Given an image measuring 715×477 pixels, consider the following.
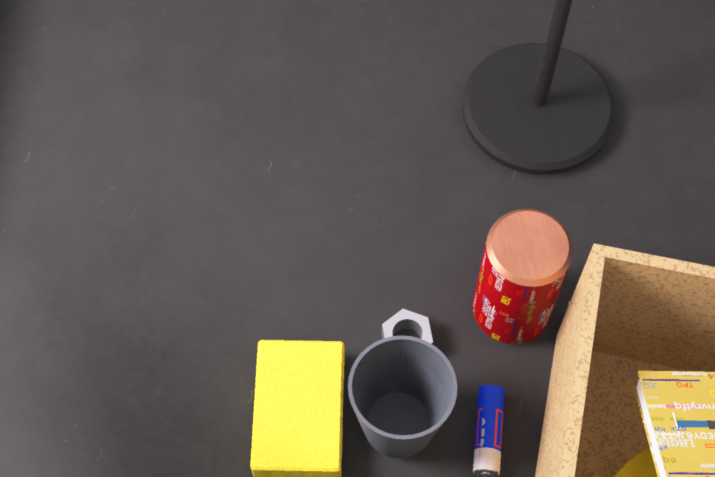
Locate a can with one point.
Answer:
[521, 275]

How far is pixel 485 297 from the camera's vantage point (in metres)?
0.93

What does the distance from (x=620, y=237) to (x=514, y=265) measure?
188mm

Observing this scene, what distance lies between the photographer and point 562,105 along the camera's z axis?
1063mm

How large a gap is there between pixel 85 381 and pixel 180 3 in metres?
0.39

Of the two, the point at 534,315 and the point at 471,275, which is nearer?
the point at 534,315

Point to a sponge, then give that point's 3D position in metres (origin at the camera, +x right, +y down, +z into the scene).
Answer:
(298, 409), at (-0.046, 0.134, 0.915)

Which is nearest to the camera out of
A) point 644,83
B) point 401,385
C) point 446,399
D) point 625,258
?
point 625,258

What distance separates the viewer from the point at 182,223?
40.44 inches

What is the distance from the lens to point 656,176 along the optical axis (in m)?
1.05

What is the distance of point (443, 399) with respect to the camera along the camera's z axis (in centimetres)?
89.5

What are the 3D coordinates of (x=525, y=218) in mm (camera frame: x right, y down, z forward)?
(128, -16, 892)

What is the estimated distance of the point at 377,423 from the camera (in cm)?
94.0

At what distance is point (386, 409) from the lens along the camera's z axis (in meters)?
0.94

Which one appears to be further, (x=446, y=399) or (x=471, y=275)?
(x=471, y=275)

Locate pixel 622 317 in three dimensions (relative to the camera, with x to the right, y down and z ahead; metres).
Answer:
(0.205, 0.061, 0.901)

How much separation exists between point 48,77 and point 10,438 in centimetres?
35.2

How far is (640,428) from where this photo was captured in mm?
939

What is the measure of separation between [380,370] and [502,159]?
9.60 inches
